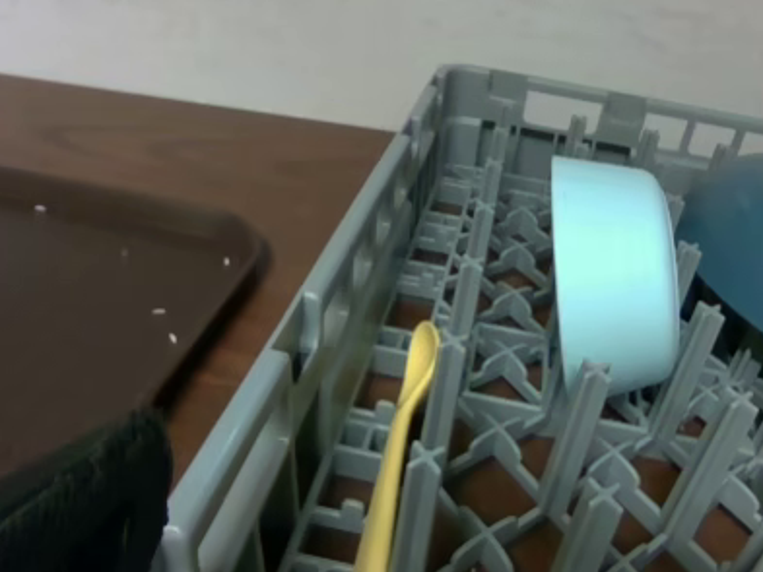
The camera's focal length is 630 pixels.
Tell me the actual length of the light blue cup at 618,301. [meters]
0.098
What depth does the camera see the light blue cup at 618,301 at, in meters?
0.250
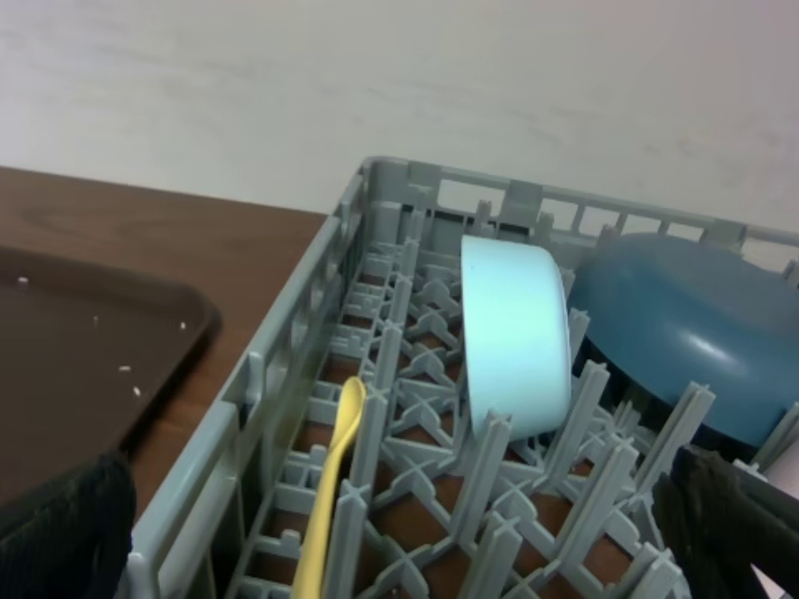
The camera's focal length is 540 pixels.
What depth does the camera see the brown tray at, in meters?
0.355
